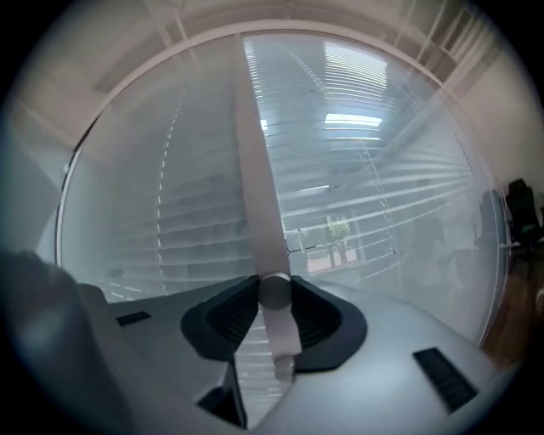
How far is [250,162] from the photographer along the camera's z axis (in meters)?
0.13

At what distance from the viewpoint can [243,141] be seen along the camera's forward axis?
0.14 meters

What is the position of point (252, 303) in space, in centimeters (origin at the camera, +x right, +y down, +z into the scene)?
(-1.7, 7.3, 9.4)

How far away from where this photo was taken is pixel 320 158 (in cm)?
15.7

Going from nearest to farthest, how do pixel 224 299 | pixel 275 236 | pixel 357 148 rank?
1. pixel 224 299
2. pixel 275 236
3. pixel 357 148

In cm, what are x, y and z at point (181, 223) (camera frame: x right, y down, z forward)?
(-12.4, 1.1, 15.3)

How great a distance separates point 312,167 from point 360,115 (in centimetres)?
17.7

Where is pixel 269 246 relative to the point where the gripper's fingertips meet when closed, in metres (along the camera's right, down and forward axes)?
(0.003, -0.024, 0.010)

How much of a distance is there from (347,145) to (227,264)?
232mm

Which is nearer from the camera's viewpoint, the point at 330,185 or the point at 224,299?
the point at 224,299

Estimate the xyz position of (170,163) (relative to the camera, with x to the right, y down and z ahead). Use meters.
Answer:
(-0.171, -0.087, 0.171)

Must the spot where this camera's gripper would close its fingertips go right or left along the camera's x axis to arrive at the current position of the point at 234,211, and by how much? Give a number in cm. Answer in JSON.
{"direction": "left", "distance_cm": 4.0}

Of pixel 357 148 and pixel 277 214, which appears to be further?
pixel 357 148

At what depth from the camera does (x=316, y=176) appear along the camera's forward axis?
0.500ft

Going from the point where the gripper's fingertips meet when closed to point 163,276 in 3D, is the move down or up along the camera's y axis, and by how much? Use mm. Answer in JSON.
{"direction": "down", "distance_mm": 34}

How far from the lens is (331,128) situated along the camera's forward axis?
168mm

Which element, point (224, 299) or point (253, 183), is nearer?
point (224, 299)

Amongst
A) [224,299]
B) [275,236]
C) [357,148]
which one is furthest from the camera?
[357,148]

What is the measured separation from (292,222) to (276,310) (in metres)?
0.09

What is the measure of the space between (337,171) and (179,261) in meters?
0.24

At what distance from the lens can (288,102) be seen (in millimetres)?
180

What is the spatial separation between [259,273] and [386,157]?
0.25 meters

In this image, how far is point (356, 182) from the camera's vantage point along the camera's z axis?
0.15 meters

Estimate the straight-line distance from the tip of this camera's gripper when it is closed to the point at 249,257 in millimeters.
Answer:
40

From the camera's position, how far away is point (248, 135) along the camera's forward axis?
0.467 ft

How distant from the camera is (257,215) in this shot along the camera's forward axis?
0.12 m

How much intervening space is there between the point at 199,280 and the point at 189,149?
0.20 m
